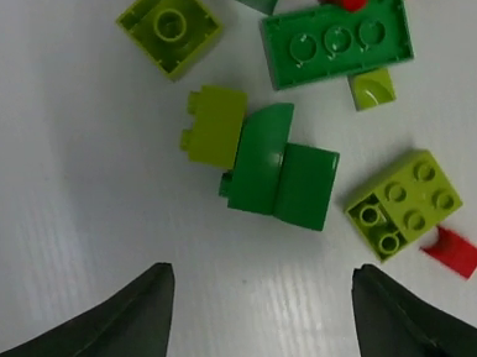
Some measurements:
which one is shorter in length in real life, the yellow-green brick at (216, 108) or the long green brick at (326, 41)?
The yellow-green brick.
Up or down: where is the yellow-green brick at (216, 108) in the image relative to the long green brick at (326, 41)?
Down.
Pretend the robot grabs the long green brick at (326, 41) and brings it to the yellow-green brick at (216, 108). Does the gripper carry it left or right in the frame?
Left.
